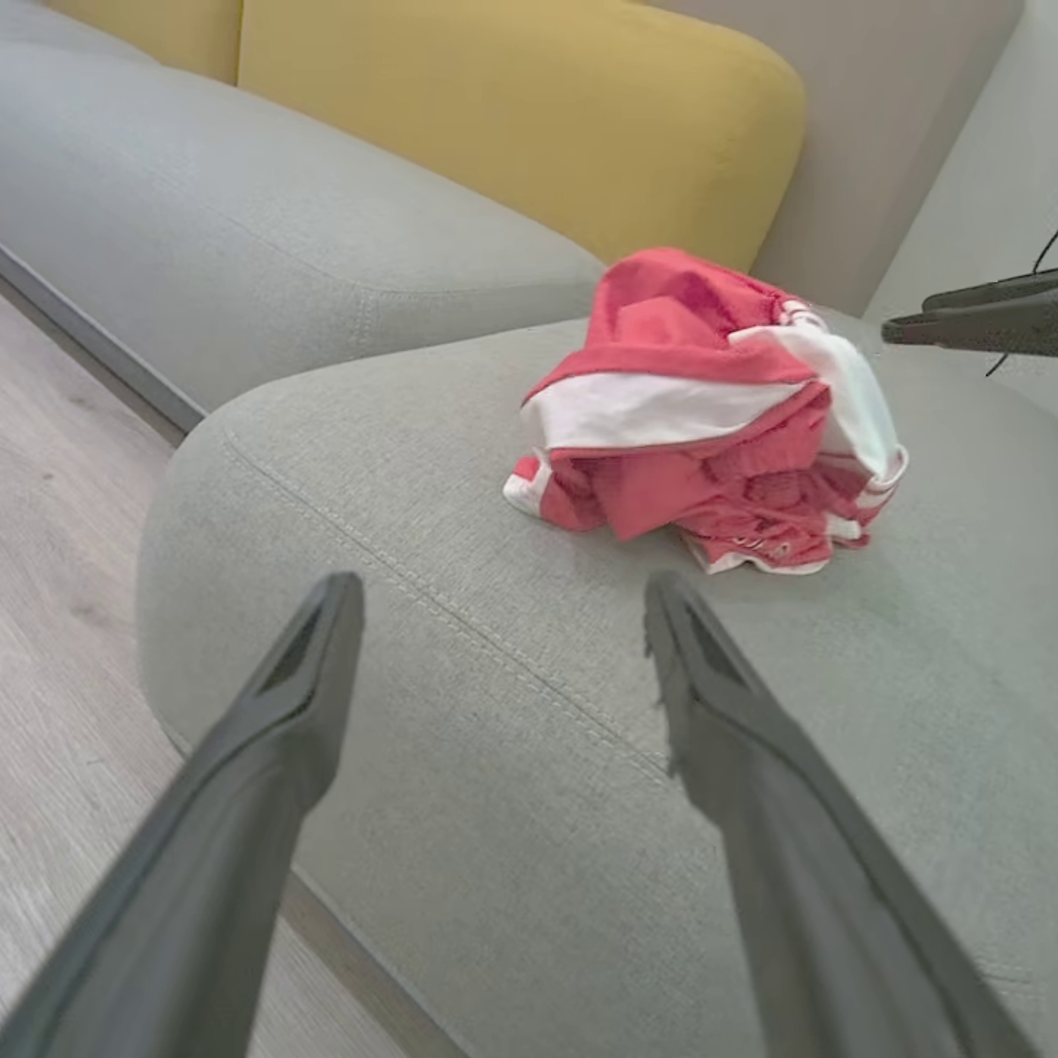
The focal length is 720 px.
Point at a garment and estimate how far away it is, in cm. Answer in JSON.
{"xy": [707, 420], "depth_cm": 31.7}
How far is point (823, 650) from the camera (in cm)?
34.7
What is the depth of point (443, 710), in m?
0.331
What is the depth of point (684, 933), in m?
0.284
